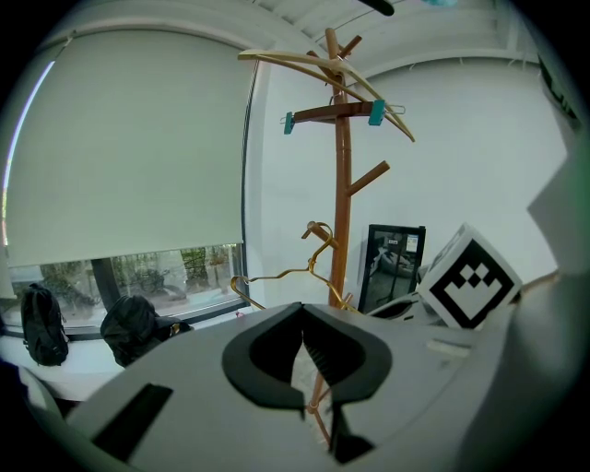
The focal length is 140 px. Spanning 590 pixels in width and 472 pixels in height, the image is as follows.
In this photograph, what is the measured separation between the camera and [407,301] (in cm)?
13.9

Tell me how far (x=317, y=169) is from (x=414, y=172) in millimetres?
905

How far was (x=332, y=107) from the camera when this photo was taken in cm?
23.2

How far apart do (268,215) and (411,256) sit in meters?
0.93

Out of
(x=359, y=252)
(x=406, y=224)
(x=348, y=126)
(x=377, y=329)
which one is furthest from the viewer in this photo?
(x=359, y=252)

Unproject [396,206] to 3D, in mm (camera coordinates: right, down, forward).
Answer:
(931, -274, 1119)

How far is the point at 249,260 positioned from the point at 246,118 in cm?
98.6

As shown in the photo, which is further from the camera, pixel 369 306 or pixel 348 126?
pixel 369 306

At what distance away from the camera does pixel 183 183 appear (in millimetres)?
607

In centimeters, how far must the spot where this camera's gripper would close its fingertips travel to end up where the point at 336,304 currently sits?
24.2

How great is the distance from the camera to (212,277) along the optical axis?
0.96 metres

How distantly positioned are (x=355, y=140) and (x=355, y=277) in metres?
1.46

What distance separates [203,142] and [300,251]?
90.6cm

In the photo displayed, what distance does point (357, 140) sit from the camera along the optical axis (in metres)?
1.27

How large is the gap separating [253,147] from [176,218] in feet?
1.97

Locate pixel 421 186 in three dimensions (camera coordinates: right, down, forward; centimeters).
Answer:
(110.2, -43.0, 94.6)

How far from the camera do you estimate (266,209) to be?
727 millimetres

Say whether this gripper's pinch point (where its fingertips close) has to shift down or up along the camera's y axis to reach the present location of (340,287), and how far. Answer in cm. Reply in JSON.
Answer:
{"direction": "down", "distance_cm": 6.5}

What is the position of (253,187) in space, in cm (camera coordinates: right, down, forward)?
(-24.6, -27.8, 76.6)

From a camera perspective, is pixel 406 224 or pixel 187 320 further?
pixel 406 224

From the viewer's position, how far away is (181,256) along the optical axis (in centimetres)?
80.4

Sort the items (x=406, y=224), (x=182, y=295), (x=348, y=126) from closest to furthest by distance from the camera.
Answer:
(x=348, y=126)
(x=182, y=295)
(x=406, y=224)

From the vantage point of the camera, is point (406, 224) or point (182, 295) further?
point (406, 224)

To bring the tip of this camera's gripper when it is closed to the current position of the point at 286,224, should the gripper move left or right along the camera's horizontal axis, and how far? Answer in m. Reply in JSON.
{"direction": "left", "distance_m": 0.069}

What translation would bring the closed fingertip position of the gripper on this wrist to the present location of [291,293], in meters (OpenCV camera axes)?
(-0.040, 0.343, 0.796)

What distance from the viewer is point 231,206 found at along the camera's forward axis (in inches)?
31.80

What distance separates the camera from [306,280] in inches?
39.10
